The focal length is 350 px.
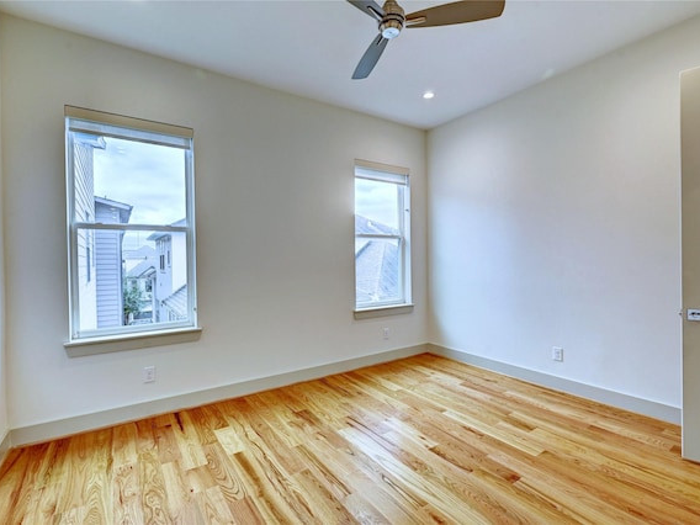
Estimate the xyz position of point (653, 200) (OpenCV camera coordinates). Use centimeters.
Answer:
(223, -46, 254)

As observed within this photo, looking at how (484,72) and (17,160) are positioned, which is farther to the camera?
(484,72)

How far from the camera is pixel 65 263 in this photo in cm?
238

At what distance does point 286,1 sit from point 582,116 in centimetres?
252

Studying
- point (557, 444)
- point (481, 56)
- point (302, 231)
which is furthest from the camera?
point (302, 231)

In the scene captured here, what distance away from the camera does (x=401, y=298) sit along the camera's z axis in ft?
14.0

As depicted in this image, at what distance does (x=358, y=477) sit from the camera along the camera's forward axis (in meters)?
1.93

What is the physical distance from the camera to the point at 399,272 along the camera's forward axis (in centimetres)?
429

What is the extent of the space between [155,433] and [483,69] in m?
3.82

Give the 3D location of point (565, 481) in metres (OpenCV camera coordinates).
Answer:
(1.17, 1.19, 1.88)

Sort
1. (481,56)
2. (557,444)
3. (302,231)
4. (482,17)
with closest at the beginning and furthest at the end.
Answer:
1. (482,17)
2. (557,444)
3. (481,56)
4. (302,231)

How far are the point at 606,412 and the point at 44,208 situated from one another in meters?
4.35

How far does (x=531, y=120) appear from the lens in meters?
3.28

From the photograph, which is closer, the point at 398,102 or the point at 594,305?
the point at 594,305

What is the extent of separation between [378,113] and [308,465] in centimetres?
341

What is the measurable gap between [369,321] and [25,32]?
3.60m

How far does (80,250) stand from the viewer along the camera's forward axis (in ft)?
8.09

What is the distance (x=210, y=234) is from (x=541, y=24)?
9.56ft

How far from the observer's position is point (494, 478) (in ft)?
6.24

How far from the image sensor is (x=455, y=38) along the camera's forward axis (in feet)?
8.21

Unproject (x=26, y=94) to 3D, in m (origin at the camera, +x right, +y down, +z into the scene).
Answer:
(-2.13, -1.11, 2.27)

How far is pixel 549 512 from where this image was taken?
5.42 ft

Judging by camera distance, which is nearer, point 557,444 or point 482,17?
point 482,17
